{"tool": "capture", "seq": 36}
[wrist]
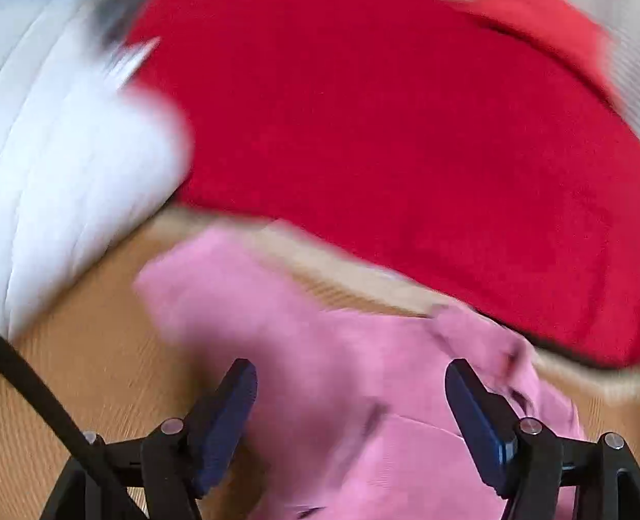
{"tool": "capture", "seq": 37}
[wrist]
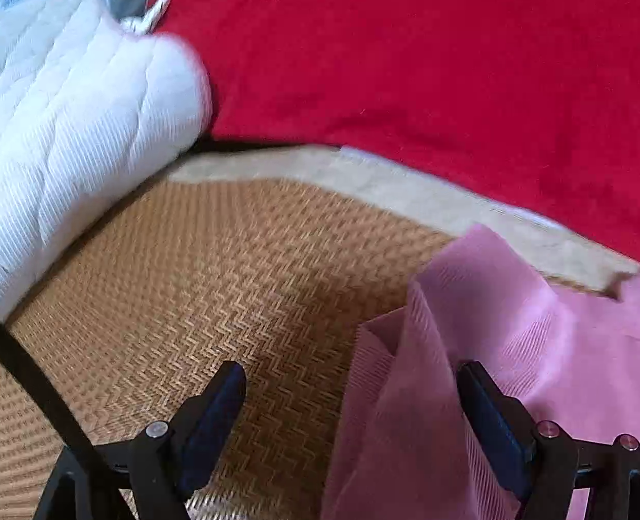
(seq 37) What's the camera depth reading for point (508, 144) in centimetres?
18.0 cm.
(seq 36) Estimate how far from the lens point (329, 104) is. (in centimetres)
40.9 cm.
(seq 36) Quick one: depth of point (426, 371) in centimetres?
30.4 cm.
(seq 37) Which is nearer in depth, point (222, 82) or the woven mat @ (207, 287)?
The woven mat @ (207, 287).
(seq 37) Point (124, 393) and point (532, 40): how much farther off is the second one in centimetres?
2.6 cm.
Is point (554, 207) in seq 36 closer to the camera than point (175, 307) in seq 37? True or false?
False.
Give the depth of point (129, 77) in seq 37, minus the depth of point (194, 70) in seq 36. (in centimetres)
-19.6 cm.
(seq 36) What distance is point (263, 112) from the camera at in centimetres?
40.7 cm.
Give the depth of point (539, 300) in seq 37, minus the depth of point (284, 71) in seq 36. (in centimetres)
-28.8 cm.
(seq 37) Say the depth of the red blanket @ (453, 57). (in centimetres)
18.1 cm.
